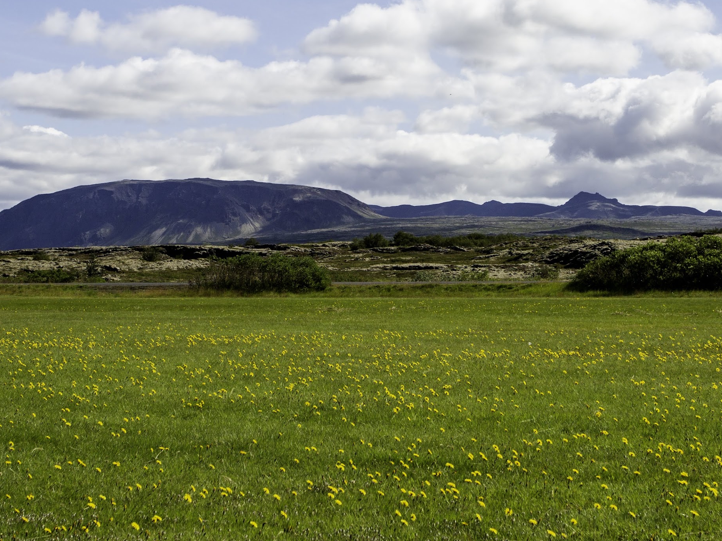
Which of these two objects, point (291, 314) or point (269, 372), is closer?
point (269, 372)

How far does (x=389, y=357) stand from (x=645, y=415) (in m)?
11.2

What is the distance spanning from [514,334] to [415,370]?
12102 millimetres

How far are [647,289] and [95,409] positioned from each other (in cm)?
5661

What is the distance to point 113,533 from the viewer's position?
11.3 m

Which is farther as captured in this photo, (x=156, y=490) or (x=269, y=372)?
(x=269, y=372)

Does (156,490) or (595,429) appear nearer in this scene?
(156,490)

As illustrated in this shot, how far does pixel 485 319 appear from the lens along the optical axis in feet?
146

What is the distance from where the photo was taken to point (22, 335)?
36500 mm

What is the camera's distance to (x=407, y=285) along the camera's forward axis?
240 feet

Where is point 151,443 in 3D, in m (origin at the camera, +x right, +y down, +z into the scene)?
(-4.13, 3.38, 16.36)

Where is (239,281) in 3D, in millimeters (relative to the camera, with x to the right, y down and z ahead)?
(-10992, 951, 73775)

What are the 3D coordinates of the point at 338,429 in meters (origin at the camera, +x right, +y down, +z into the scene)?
(-0.48, 3.33, 17.58)

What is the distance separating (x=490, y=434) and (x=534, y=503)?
447 cm

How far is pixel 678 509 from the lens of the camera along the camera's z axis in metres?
12.4

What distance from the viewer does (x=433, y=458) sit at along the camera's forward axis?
1533 centimetres

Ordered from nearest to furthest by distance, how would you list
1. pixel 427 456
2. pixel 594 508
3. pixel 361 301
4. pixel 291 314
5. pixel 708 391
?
pixel 594 508, pixel 427 456, pixel 708 391, pixel 291 314, pixel 361 301

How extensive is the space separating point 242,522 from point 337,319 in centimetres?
3432

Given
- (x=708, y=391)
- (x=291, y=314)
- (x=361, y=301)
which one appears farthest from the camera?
(x=361, y=301)

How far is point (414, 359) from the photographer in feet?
91.8

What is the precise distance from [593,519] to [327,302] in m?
48.2

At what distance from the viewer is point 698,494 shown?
13.1 metres

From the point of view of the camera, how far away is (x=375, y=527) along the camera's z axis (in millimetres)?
11520
